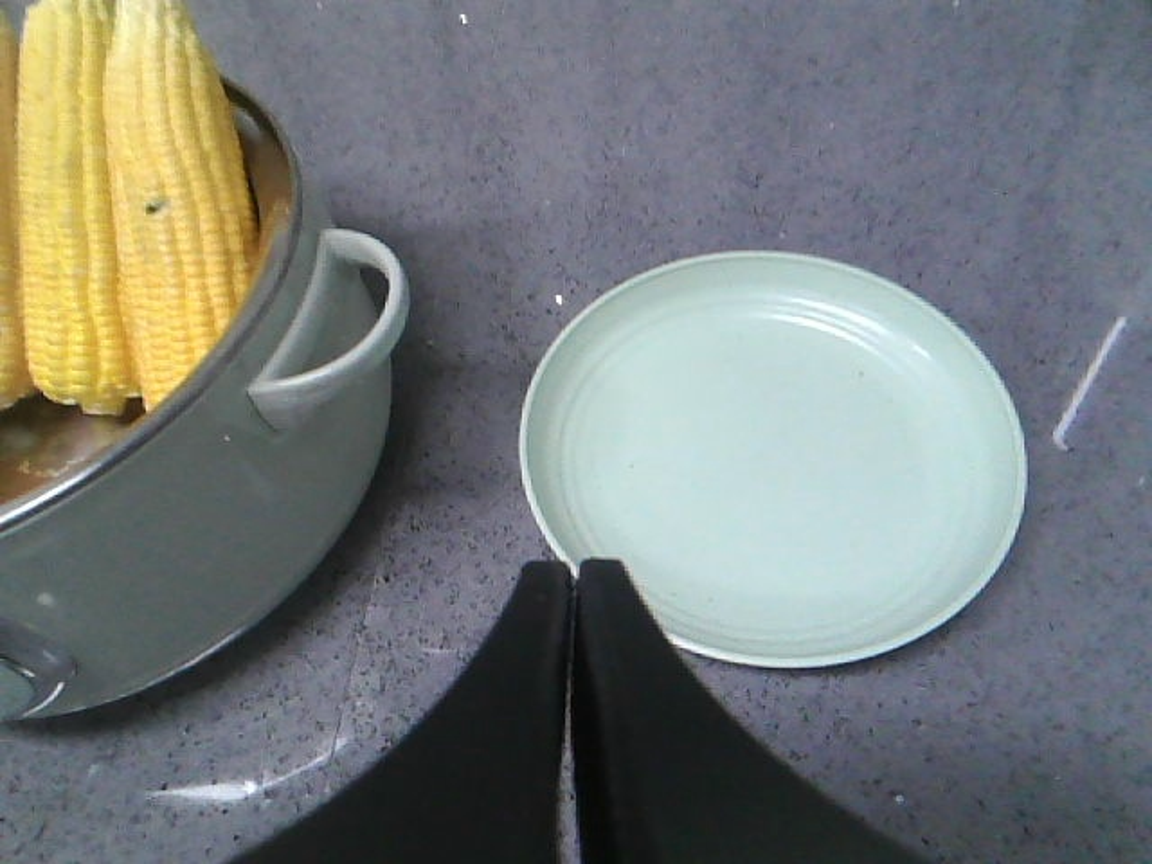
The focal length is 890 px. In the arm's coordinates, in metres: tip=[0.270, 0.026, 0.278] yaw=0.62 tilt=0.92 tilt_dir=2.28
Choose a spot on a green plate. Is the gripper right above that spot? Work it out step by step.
Green plate: pixel (774, 452)
Going straight down, the gripper lands at: (634, 827)
Error right in the picture: about 0.062 m
Error up in the picture: about 0.142 m
Picture right, in the arm's axes = (cos(yaw), sin(yaw)) = (cos(0.62), sin(0.62)) = (0.814, 0.581)
Picture up, in the arm's axes = (-sin(yaw), cos(yaw)) = (-0.581, 0.814)
Move = error right * picture right + error up * picture up = 0.062 * (0.814, 0.581) + 0.142 * (-0.581, 0.814) = (-0.032, 0.152) m
New position = tip + move = (0.270, 0.026) + (-0.032, 0.152) = (0.238, 0.178) m
Length of the move = sqrt((-0.032)^2 + 0.152^2) = 0.155 m
Lined up (within 0.02 m)? 0.155 >= 0.02, so no
